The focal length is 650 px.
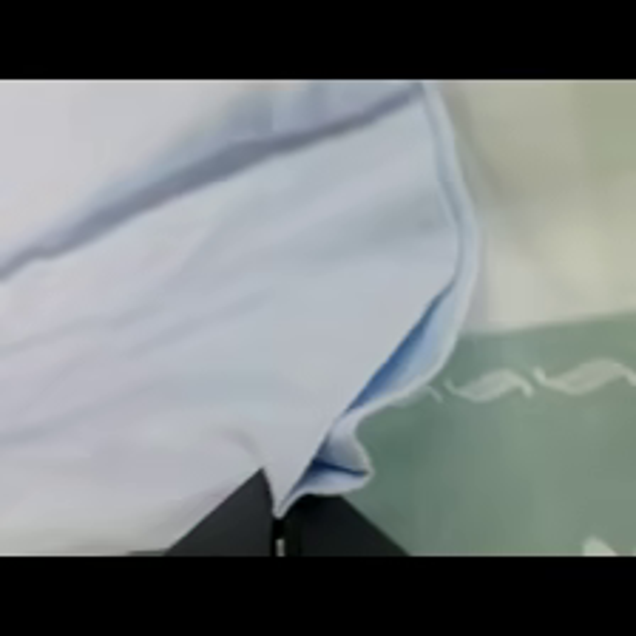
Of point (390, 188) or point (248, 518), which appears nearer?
point (248, 518)

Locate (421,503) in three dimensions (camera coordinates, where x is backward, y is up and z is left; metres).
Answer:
(-0.264, -0.061, -0.059)

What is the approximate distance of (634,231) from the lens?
0.20m

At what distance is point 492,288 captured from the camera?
0.23m

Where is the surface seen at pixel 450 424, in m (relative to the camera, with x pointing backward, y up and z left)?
(-0.252, -0.028, -0.067)

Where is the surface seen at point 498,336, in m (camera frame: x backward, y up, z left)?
(-0.235, 0.006, -0.080)

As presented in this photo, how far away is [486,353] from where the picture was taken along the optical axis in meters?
0.24

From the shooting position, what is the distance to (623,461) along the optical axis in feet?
0.72

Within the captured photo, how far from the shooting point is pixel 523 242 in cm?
21.9

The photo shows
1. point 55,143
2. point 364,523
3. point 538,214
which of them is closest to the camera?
point 364,523

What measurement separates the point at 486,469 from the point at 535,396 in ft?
0.12

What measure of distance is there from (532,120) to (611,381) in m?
0.09

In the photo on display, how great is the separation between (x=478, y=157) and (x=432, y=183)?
0.02 m

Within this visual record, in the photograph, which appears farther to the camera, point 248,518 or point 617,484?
point 617,484

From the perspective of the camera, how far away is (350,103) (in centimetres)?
23.3

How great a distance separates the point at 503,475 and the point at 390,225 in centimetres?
10.3

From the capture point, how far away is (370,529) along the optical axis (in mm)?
144

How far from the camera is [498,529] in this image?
251 mm

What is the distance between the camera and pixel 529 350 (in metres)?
0.23

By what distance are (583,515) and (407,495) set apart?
0.07 m

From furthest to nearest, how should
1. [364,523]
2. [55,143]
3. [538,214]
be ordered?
1. [55,143]
2. [538,214]
3. [364,523]
